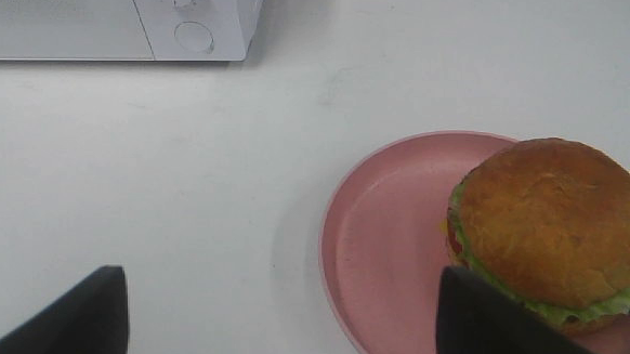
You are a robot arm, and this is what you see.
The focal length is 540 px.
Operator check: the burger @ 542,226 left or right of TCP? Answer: Right, that's it.
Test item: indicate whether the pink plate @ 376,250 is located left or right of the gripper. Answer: Confirmed: right.
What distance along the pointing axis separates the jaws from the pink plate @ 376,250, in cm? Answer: The pink plate @ 376,250: 24.3 cm.
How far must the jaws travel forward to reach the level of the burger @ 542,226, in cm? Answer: Roughly 14.7 cm.
